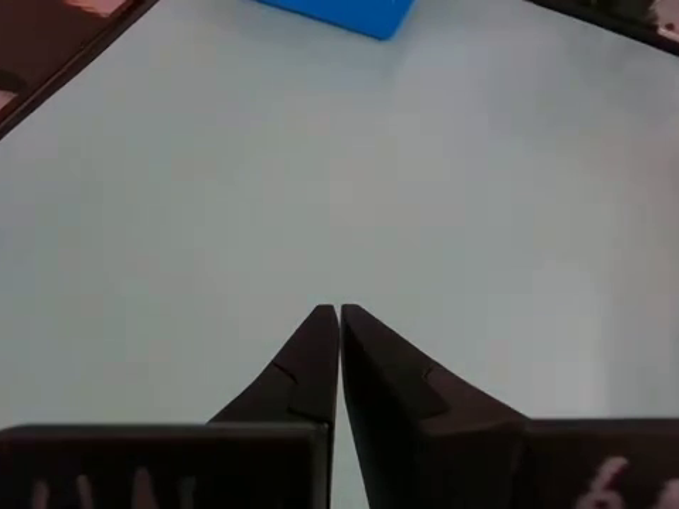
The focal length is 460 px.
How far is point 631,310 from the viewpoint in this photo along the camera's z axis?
11.12 inches

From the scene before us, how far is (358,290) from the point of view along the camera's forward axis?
0.815 ft

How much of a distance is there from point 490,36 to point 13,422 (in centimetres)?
43.2

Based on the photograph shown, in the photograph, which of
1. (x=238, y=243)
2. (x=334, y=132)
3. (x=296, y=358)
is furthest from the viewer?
(x=334, y=132)

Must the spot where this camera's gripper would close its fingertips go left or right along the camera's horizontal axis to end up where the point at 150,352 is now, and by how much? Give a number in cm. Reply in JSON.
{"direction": "left", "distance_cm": 9.0}

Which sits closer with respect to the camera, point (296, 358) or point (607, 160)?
point (296, 358)

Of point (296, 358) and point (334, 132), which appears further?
point (334, 132)

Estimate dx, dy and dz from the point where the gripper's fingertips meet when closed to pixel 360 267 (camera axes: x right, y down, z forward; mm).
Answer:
(8, -11, 146)

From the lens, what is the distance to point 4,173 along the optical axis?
236mm

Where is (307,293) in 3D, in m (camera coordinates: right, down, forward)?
(-0.017, 0.020, 0.241)

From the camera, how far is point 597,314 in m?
0.275

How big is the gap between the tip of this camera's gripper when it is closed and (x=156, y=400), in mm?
129

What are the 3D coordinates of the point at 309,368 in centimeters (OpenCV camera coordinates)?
(-0.5, 1.8, 7.4)

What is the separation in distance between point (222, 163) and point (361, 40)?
0.558 feet

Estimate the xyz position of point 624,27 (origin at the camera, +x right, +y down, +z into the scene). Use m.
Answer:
(0.259, -0.207, 0.435)

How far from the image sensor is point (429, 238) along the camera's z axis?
27.7 centimetres

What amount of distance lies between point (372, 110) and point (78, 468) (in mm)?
315

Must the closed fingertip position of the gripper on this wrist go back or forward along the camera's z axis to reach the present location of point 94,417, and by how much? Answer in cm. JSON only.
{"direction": "forward", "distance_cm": 7.8}

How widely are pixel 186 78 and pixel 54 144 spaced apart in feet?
0.311

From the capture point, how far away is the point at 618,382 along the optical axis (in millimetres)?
255

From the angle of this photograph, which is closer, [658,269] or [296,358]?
[296,358]

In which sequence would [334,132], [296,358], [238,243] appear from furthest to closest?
[334,132] > [238,243] > [296,358]

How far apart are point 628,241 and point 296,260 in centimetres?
22.0

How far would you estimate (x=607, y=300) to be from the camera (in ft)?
0.926

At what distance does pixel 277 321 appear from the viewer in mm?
229

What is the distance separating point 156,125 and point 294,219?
4.17 inches

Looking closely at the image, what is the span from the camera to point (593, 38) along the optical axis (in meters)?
0.439
